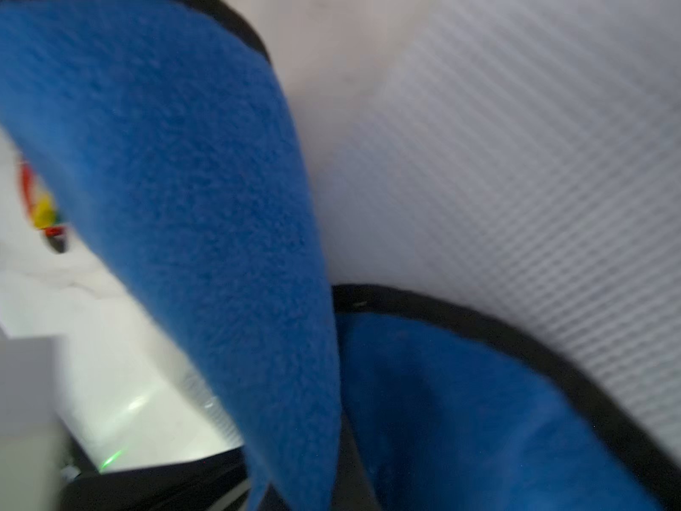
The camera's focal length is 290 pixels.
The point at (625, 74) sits 7 centimeters from the camera.
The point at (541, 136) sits 8 centimeters from the camera.
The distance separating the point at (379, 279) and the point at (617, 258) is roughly 6 centimeters.
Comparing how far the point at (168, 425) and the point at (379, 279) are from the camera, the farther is the point at (168, 425).
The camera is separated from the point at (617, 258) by 8 centimeters.
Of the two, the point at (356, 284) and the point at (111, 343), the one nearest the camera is the point at (356, 284).
